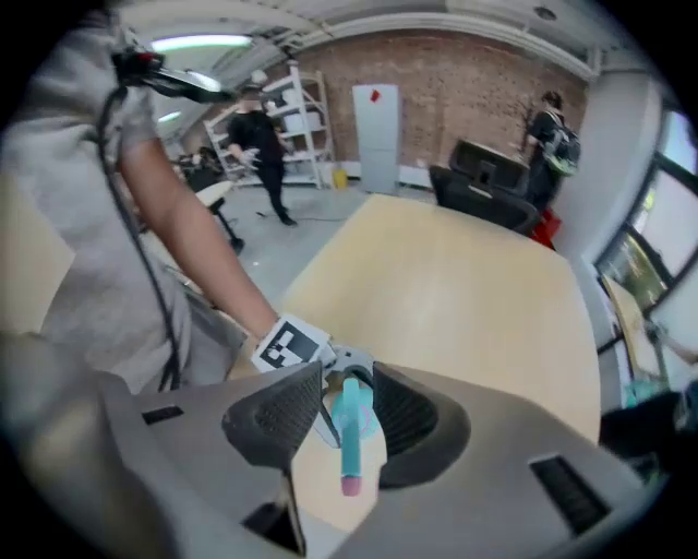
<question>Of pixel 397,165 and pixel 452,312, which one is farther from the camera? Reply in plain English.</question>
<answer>I think pixel 397,165.</answer>
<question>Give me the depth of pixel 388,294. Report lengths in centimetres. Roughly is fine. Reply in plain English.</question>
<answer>Depth: 41 cm.</answer>
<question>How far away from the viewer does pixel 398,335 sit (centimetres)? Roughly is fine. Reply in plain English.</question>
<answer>About 34 cm.</answer>
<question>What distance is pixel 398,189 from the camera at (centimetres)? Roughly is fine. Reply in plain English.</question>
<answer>238 cm from the camera.</answer>
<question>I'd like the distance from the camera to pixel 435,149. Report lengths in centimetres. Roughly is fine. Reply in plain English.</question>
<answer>Depth: 187 cm.</answer>
